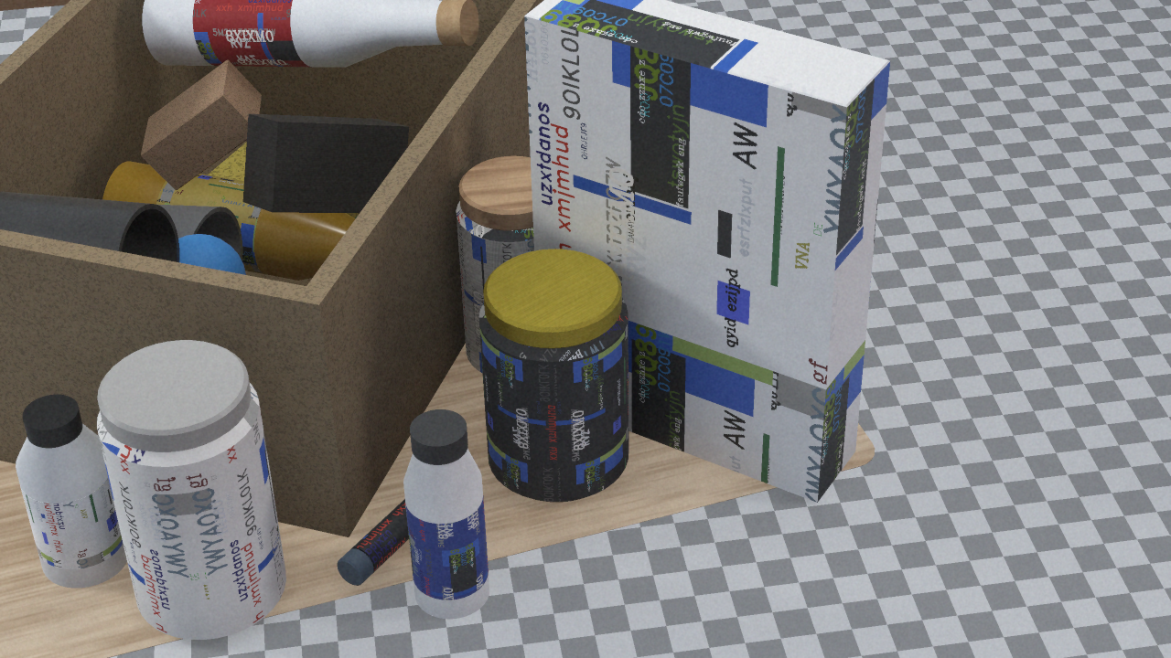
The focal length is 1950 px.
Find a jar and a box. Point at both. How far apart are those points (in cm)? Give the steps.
Jar: pixel (192, 488), depth ≈ 99.7 cm
Box: pixel (200, 125), depth ≈ 128.9 cm
Difference across the image ≈ 22.3 cm
Depth difference = 128.9 − 99.7 = 29.2 cm
Total distance = √(difference across the image² + depth difference²) = √(22.3² + 29.2²) = 36.7 cm
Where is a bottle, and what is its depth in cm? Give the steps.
Pixel: (445, 517)
Edges: (407, 517), (483, 510)
Span in pixels = √((483 − 407)² + (517 − 510)²) = 76 px
Actual span ≈ 4.1 cm
Depth = focal length × actual span ÷ span in pixels = 1950 × 4.1 ÷ 76 = 105.2 cm
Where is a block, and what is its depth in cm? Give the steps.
Pixel: (318, 162)
Edges: (324, 212), (327, 117)
Span in pixels = √((327 − 324)² + (212 − 117)²) = 95 px
Actual span ≈ 6.1 cm
Depth = focal length × actual span ÷ span in pixels = 1950 × 6.1 ÷ 95 = 125.2 cm
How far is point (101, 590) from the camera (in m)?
1.103
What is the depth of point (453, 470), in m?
1.024
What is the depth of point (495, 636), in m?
1.070
